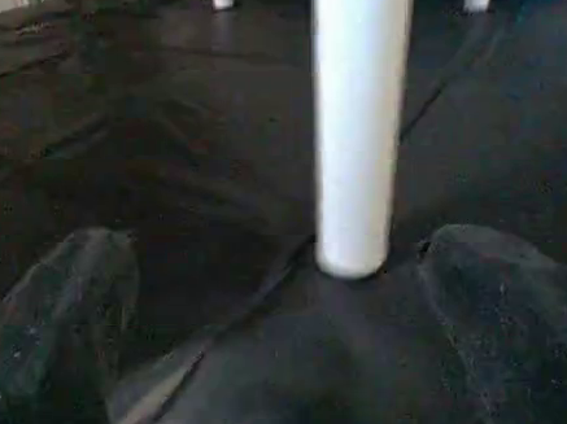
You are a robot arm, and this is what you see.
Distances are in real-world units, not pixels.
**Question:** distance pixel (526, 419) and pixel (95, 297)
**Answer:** 7 cm

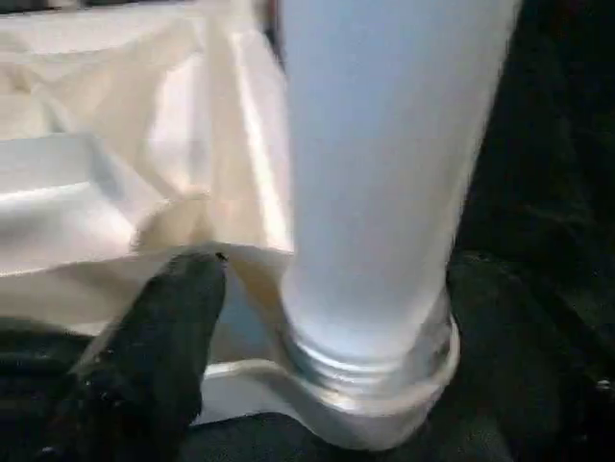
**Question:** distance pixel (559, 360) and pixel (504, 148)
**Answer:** 20 cm

